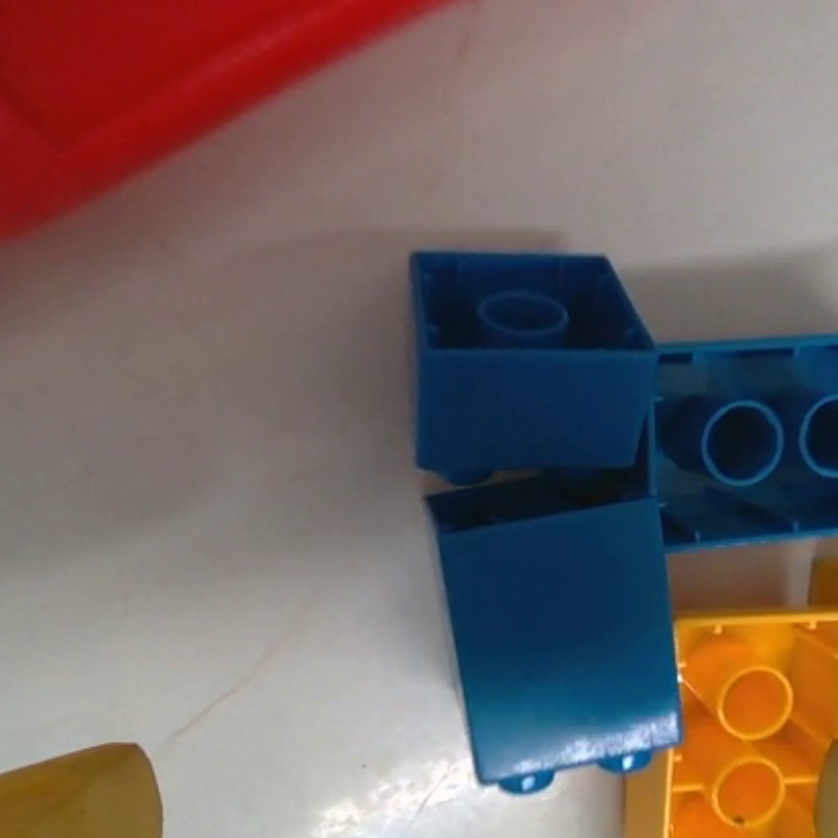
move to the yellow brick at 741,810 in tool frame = right 1.7 inches, then down 1.4 inches, then forward 1.1 inches
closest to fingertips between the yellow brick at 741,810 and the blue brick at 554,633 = the blue brick
